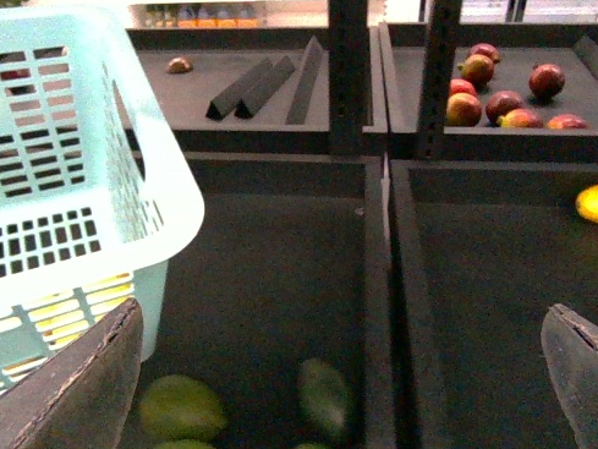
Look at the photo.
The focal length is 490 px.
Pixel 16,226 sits 0.478 metres from the camera.
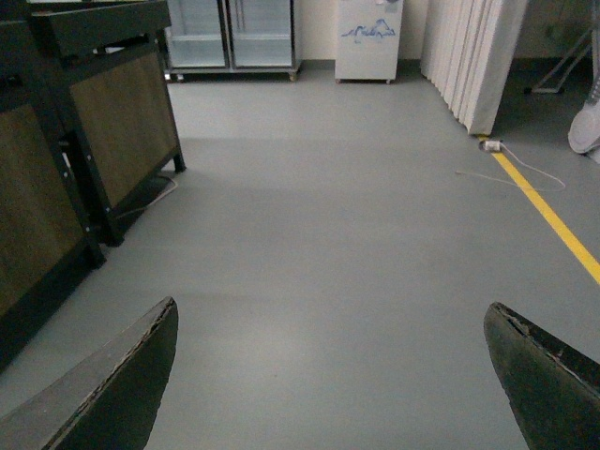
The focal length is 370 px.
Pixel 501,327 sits 0.092 metres from the camera.
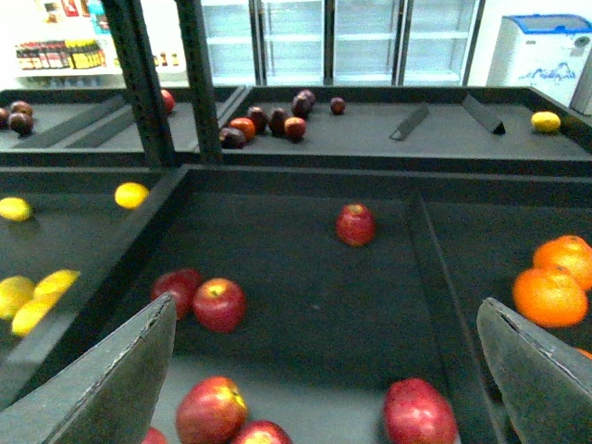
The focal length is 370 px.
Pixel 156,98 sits 0.885 metres from the camera.
